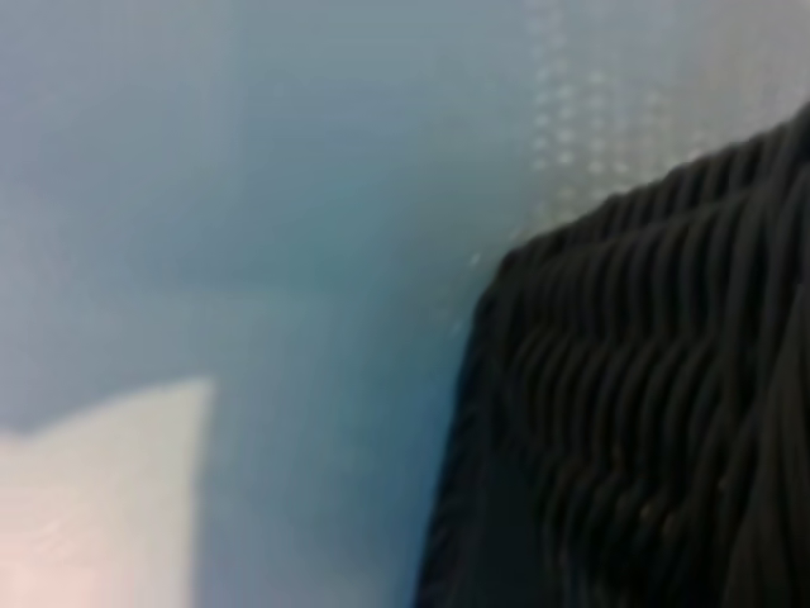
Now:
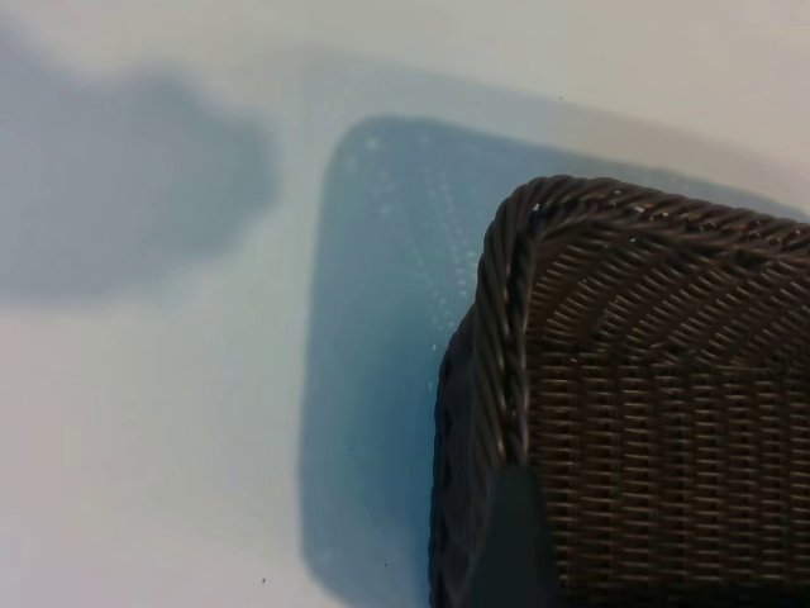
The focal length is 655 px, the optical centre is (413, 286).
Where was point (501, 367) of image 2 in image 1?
moved
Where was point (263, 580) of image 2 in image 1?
out of view
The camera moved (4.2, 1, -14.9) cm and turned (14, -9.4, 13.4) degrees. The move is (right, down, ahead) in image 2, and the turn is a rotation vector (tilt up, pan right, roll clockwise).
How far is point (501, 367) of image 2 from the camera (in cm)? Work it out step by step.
Match in image 1: it moved, so can't triangulate
Estimated depth ~ 14.2 cm
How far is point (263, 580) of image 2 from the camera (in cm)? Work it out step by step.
Match in image 1: out of view, so can't triangulate
Estimated depth ~ 17.1 cm
